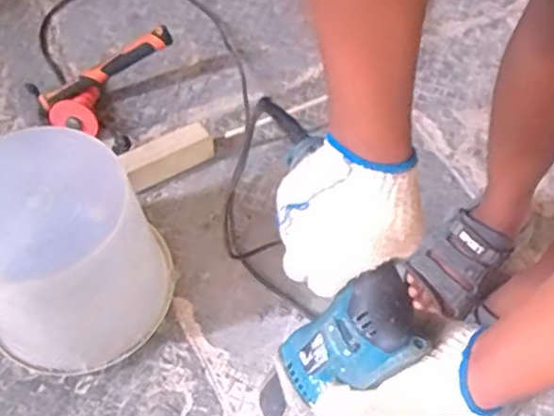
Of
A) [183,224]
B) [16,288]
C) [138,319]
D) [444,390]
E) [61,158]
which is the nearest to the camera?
[444,390]

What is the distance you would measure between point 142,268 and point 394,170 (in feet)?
1.522

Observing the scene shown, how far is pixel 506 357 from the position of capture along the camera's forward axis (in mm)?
418

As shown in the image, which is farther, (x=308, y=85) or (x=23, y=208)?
(x=308, y=85)

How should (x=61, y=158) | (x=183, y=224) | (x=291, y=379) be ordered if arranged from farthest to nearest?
(x=183, y=224) → (x=61, y=158) → (x=291, y=379)

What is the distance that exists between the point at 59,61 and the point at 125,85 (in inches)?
5.11

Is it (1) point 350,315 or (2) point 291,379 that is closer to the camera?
(1) point 350,315

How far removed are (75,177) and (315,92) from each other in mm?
523

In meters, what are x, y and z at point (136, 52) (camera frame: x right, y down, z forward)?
(-0.240, -0.264, 1.093)

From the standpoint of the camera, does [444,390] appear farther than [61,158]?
No

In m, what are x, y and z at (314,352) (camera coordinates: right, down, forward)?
(0.032, 0.125, 0.543)

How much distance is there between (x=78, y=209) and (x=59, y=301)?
107 millimetres

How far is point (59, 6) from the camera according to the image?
1261mm

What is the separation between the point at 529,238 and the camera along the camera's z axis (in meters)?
0.967

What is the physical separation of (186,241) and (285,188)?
50.6 centimetres

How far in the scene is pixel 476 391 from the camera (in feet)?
1.451

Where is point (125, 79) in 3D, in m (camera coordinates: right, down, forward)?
(-0.272, -0.229, 1.149)

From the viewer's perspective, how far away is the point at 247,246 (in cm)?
94.6

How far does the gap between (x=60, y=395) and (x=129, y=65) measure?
56.1 centimetres

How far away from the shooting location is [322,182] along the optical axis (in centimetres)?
46.7

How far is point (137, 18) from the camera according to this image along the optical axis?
4.018 feet

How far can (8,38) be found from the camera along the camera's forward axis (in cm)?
121.1

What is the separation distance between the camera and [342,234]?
1.531ft
